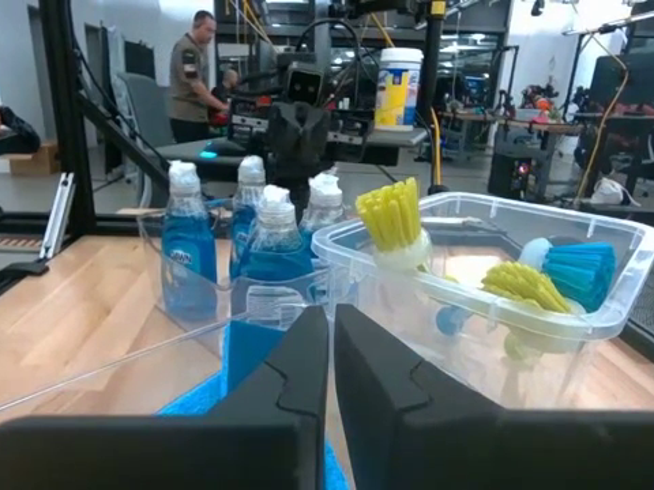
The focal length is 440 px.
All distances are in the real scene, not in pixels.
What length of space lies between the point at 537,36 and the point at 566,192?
197.5cm

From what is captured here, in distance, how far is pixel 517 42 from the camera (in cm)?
535.1

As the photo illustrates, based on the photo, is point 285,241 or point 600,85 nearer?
point 285,241

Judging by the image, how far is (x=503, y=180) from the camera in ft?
16.259

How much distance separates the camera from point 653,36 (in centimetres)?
459.4

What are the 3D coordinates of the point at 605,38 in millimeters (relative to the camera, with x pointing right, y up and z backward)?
(2927, 2178, -4926)

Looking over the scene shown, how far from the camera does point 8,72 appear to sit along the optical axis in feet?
14.523

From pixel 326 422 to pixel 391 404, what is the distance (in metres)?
0.310

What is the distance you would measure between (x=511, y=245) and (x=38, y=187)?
4.711 meters

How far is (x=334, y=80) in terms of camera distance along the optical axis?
60.7 cm

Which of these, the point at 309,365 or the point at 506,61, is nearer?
the point at 309,365

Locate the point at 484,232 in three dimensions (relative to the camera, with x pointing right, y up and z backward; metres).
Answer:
(0.162, 0.013, -0.474)

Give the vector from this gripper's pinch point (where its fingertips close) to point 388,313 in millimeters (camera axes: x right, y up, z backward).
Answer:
(37, -23, -169)

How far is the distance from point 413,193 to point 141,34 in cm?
629.1

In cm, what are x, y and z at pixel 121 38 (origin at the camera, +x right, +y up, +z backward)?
(-251.3, 253.1, -521.3)

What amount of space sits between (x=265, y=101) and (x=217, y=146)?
0.712 metres

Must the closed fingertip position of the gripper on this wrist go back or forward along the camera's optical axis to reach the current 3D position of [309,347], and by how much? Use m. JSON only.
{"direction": "back", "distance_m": 0.030}

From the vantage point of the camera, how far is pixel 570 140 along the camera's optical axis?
189.75 inches

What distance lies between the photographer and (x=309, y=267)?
38.1 centimetres

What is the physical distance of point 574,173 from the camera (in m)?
4.767

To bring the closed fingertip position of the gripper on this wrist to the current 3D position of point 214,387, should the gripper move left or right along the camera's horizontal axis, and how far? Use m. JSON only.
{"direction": "left", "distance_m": 0.071}

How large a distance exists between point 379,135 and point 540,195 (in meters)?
4.150

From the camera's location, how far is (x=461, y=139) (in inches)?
232.79

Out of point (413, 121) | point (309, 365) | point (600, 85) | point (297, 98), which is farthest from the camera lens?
point (600, 85)

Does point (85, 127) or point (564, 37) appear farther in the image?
point (564, 37)

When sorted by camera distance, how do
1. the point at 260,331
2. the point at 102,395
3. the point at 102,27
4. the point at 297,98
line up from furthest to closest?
the point at 102,27
the point at 297,98
the point at 102,395
the point at 260,331

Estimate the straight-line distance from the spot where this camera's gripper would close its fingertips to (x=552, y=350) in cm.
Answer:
16.2
